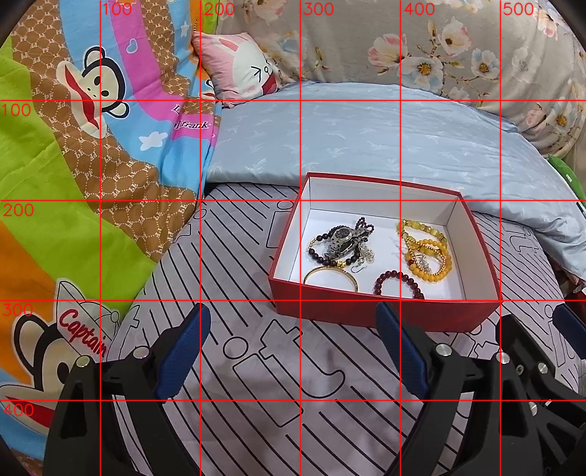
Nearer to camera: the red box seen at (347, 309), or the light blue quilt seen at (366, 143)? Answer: The red box is nearer.
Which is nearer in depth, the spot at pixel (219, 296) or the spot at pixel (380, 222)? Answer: That would be the spot at pixel (219, 296).
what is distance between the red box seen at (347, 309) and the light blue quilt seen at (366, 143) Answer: Roughly 37.1 cm.
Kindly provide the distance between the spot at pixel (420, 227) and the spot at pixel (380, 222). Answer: Straight line: 6.2 cm.
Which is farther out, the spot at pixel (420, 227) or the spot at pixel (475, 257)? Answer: Probably the spot at pixel (420, 227).
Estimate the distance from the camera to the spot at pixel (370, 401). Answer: Its depth is about 16.4 cm.
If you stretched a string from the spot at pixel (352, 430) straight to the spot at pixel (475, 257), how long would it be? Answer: About 22.9 cm.
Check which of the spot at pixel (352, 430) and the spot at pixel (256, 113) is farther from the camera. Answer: The farther one is the spot at pixel (256, 113).
